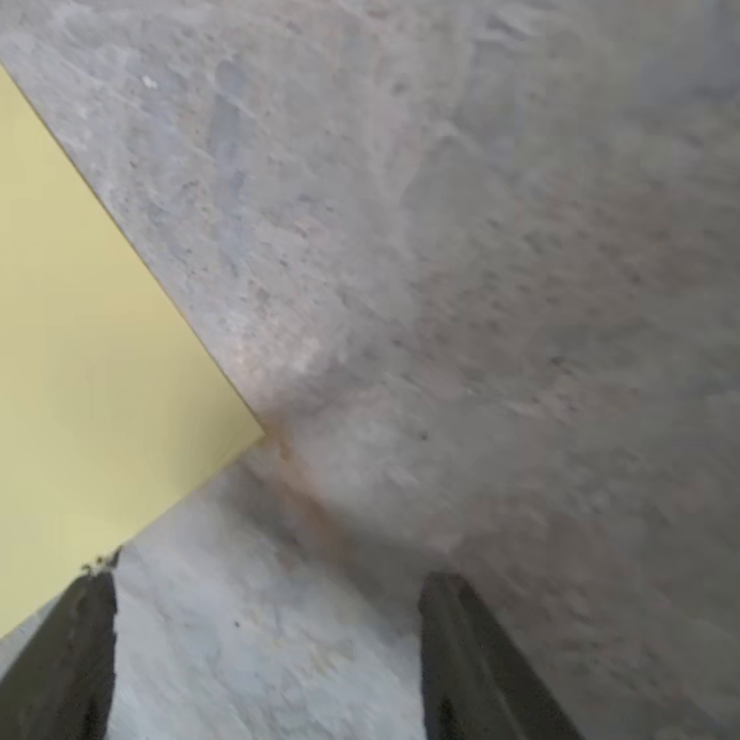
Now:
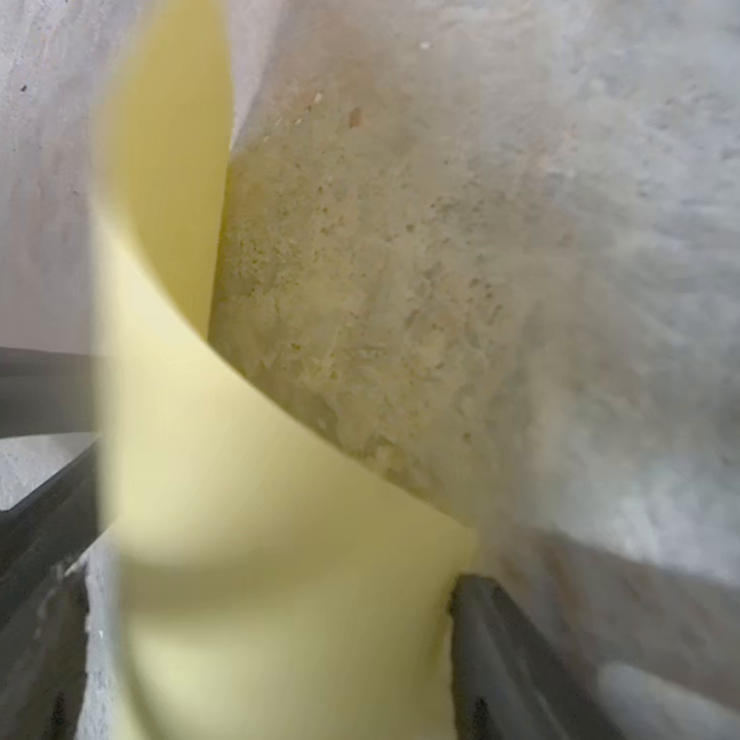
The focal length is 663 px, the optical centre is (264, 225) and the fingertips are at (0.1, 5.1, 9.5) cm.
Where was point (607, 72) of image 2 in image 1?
out of view
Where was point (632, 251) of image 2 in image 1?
[63, 20]
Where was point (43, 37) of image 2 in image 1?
out of view
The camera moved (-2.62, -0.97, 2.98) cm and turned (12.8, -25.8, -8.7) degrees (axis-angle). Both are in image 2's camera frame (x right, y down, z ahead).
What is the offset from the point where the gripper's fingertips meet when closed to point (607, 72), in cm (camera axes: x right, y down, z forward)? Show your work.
Same point in image 1: out of view, so can't triangulate
Depth ≈ 8.9 cm
Right of the camera ≈ 4.6 cm
Down from the camera ≈ -1.9 cm
From the fingertips = (right, down, depth) − fingertips = (4.6, -1.9, 8.9) − (0.1, 5.1, 9.5) = (4.5, -7.0, -0.6) cm
Would closing now pinch that exact spot? no
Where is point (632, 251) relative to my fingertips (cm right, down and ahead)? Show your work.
Same point in image 1: (63, 20)
Lens distortion: small
With the camera's turn undone = (63, 20) rotated by (-12.8, 25.8, 8.7) degrees = (390, 175)
Disparity in x = 390 − 632 = -242 px
Pixels from centre = 390 − 264 = 126 px
Depth = (focal length × move right − pixels from centre × move ahead) / disparity = (663 × (-2.62) − 126 × 2.98) / (-242) = (-1737.06 − 375.48) / (-242) = -2112.54 / (-242) = 8.7 cm
Right of the camera = (x − centre x) × depth / focal length = (632 − 264) × 8.7 / 663 = 4.8 cm
Down from the camera = (y − centre y) × depth / focal length = (251 − 225) × 8.7 / 663 = 0.3 cm
From the fingertips = (right, down, depth) − fingertips = (4.8, 0.3, 8.7) − (0.1, 5.1, 9.5) = (4.7, -4.8, -0.8) cm
Would closing now pinch that exact spot? no
